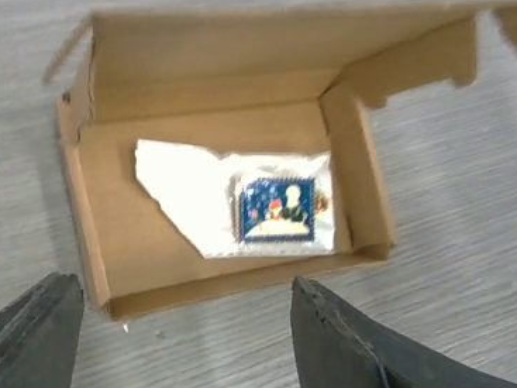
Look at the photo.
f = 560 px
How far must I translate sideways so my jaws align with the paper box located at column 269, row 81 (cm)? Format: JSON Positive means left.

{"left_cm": -3.5}

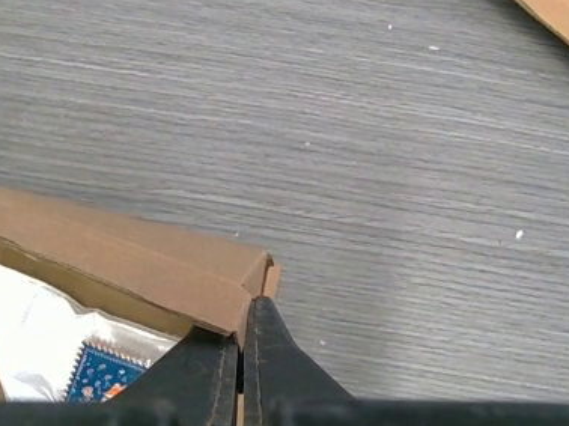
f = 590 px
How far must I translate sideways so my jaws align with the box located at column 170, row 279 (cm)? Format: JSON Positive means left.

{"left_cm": 1.2}

